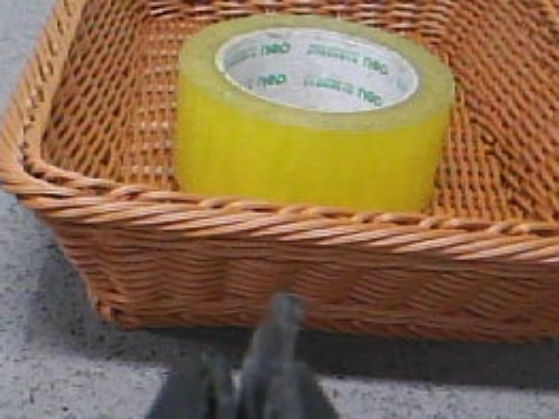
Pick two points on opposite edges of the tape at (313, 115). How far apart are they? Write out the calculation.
True span ≈ 10.3 cm
Edges: (177, 98), (446, 123)
Span in the image = √((446 - 177)² + (123 - 98)²) = 270 px
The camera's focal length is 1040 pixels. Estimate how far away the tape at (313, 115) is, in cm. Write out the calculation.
Depth = focal length · true span / span in the image = 1040 · 10.3 / 270 = 39.7 cm
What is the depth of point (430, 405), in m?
0.34
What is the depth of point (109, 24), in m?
0.51
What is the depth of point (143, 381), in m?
0.34
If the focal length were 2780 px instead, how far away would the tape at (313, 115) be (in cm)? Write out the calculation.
Depth = focal length · true span / span in the image = 2780 · 10.3 / 270 = 106.1 cm
